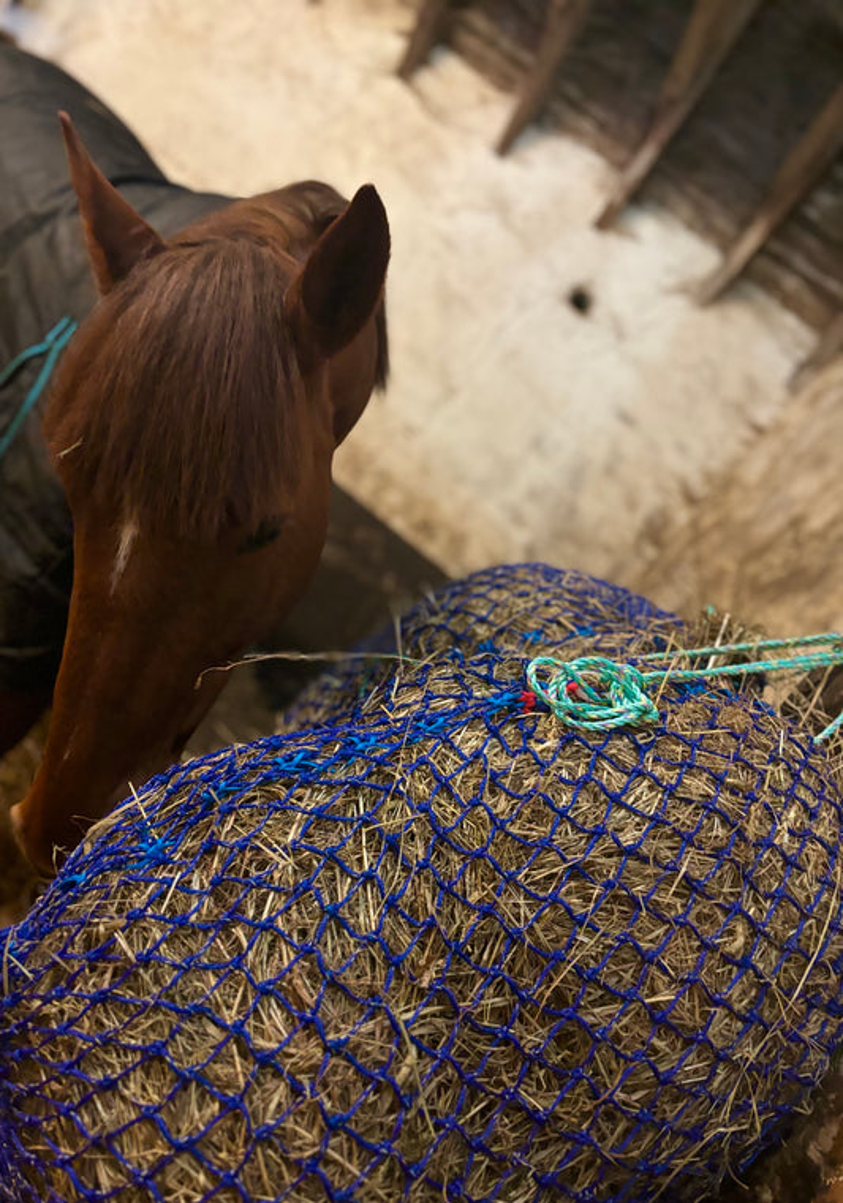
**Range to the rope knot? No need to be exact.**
About 75 centimeters.

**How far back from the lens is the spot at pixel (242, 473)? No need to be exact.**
About 74 centimeters.

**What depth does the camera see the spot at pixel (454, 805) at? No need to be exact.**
About 68 centimeters.

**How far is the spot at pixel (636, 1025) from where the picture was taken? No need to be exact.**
About 65 centimeters.

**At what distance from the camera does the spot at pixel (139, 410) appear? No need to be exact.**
About 72 centimeters.

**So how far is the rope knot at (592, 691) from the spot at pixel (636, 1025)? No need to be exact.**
About 22 centimeters.

